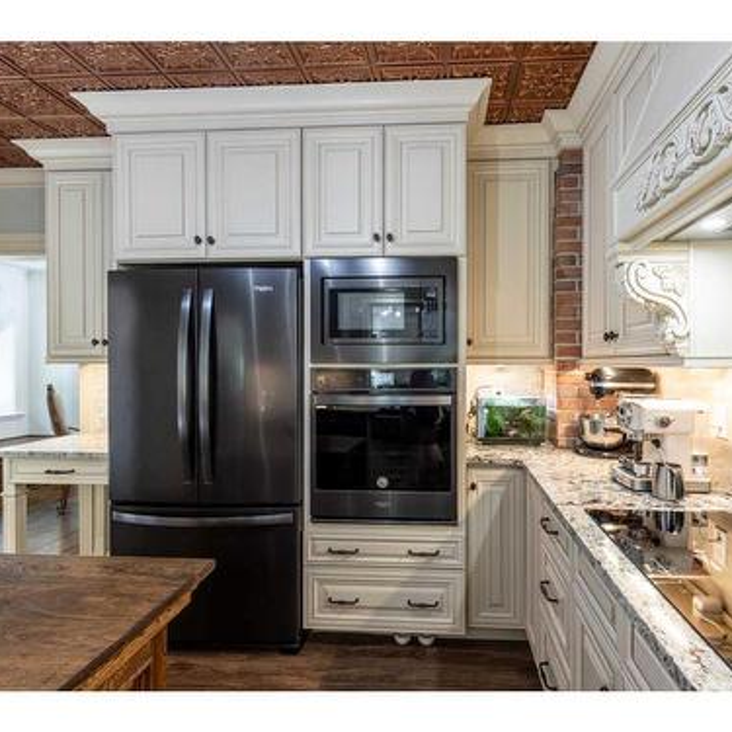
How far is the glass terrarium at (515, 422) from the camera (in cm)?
270.9
